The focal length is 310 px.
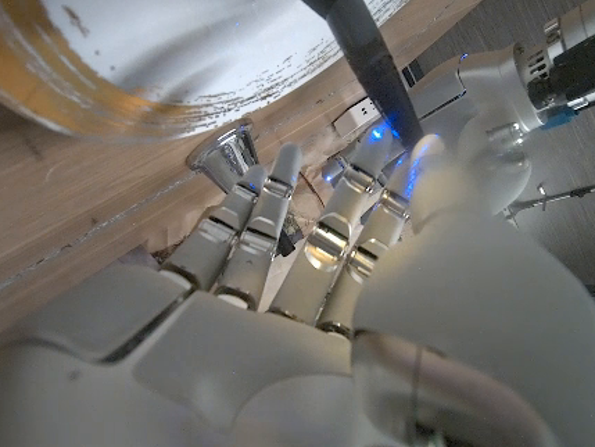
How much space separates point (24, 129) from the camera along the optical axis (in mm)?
126

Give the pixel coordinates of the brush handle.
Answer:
(361, 46)

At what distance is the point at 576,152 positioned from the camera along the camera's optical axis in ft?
5.078

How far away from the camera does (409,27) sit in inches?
15.59

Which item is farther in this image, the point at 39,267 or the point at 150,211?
the point at 150,211

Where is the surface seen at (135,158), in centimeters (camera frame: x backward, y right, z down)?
(-22.0, -11.2, -4.1)

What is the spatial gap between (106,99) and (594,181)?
2.149 metres

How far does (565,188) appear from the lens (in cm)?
165.9

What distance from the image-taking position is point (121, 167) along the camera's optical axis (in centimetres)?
21.7

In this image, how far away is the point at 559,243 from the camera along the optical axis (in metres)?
1.816

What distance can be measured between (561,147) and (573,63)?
1899mm

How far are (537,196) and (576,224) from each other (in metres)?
0.240

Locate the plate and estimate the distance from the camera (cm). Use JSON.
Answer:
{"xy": [122, 47], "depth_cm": 11.1}

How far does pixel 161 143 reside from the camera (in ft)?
0.736

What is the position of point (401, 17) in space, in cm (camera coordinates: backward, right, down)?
(-32.9, 11.0, -19.9)

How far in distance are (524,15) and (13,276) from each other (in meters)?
1.968

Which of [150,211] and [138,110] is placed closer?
[138,110]

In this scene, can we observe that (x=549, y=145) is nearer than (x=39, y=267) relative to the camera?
No

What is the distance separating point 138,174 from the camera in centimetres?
24.7
